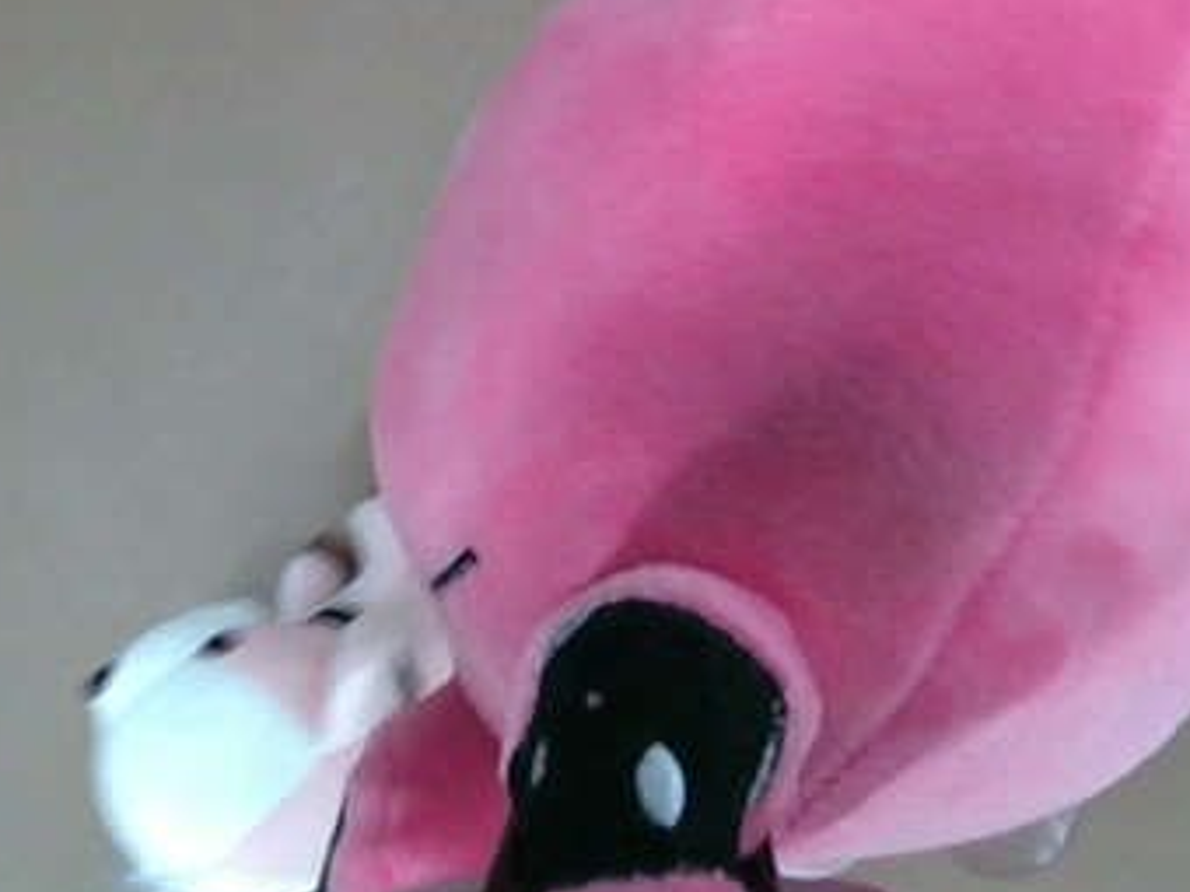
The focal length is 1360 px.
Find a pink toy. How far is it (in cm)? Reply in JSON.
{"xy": [894, 341], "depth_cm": 15.5}
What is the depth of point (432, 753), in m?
0.163
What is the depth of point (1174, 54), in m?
0.169
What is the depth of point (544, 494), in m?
0.158
